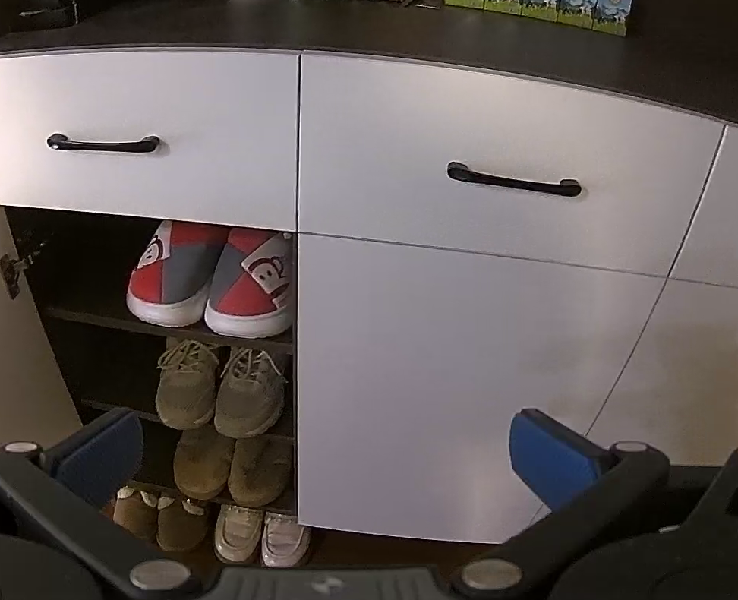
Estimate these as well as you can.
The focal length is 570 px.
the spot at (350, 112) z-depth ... 46.7 cm
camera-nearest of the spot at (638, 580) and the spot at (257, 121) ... the spot at (638, 580)
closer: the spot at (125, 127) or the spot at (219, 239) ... the spot at (125, 127)
